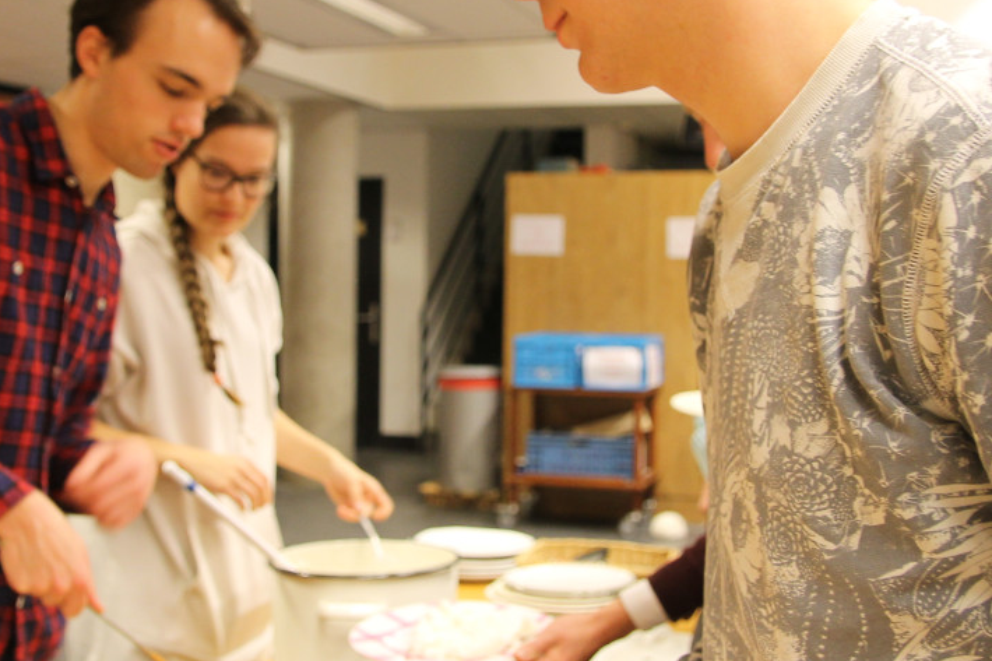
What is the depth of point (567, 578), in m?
1.990
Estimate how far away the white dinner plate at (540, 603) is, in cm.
190.8
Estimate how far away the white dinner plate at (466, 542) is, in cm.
237.7
